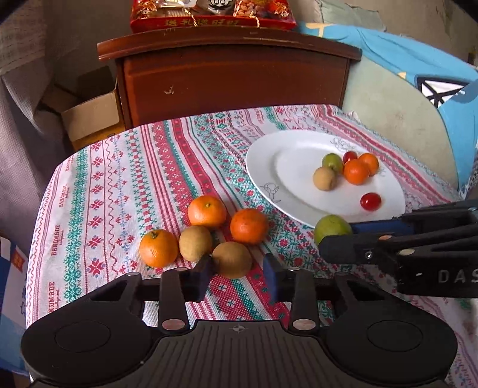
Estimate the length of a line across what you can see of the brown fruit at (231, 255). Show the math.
True size ~ 2.8 cm
Opposite edges: (227, 242), (239, 278)
Size in the image = sqrt((239 - 227)**2 + (278 - 242)**2) = 38 px
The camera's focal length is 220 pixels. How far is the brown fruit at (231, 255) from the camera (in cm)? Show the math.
Distance = focal length * true size / size in the image = 220 * 2.8 / 38 = 16.2 cm
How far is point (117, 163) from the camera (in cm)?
26.7
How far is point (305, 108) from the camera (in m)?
0.395
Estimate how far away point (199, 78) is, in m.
0.294
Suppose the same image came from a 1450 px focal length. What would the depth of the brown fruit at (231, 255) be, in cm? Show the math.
Distance = focal length * true size / size in the image = 1450 * 2.8 / 38 = 106.8 cm
